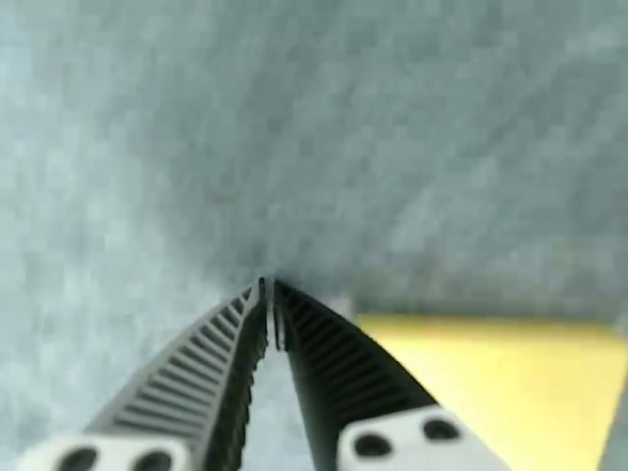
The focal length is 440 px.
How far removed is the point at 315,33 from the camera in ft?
0.313

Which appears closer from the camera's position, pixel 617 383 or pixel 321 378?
pixel 321 378

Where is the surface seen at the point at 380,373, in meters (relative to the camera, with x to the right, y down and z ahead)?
(0.013, 0.027, 0.089)

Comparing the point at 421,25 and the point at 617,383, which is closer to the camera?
the point at 421,25

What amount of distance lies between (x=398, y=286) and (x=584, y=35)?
0.222 ft

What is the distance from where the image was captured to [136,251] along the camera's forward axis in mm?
115

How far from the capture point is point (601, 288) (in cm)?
11.1

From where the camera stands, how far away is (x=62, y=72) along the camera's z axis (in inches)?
3.98

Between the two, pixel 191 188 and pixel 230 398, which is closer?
pixel 230 398

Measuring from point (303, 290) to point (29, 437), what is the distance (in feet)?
0.341

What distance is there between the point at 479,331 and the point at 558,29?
7.2 centimetres

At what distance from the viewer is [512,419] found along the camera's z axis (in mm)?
124

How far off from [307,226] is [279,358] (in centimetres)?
4.0

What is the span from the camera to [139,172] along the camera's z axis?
0.108 meters

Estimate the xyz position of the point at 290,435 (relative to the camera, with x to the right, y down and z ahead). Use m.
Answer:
(-0.007, 0.059, 0.134)

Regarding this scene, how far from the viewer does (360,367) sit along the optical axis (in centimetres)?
9.1

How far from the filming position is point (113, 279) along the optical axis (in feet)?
0.389
